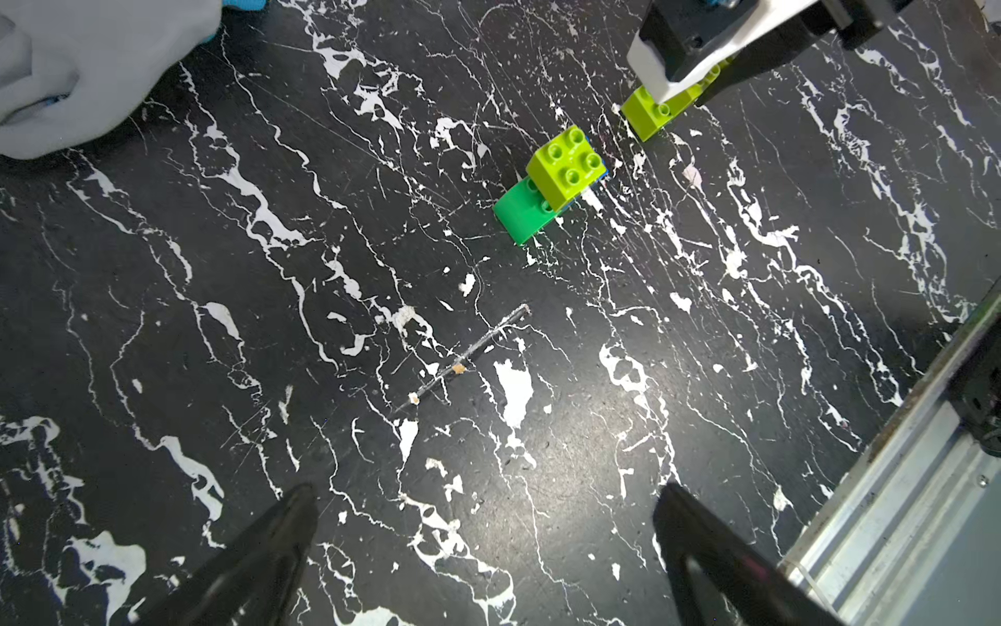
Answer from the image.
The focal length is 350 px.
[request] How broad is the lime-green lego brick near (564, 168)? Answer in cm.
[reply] 3.6
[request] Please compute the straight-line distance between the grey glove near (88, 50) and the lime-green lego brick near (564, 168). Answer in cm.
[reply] 26.2
